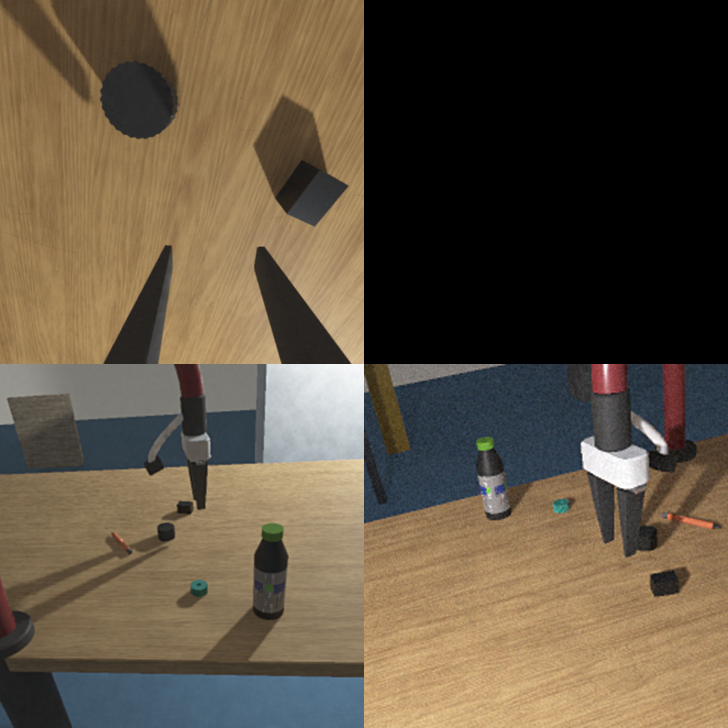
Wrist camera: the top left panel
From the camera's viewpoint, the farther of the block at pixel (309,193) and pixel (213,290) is pixel (213,290).
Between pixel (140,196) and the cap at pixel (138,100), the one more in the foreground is the cap at pixel (138,100).
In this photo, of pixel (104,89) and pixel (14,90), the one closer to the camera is pixel (104,89).
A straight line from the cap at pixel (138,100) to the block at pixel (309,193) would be 5 inches long.
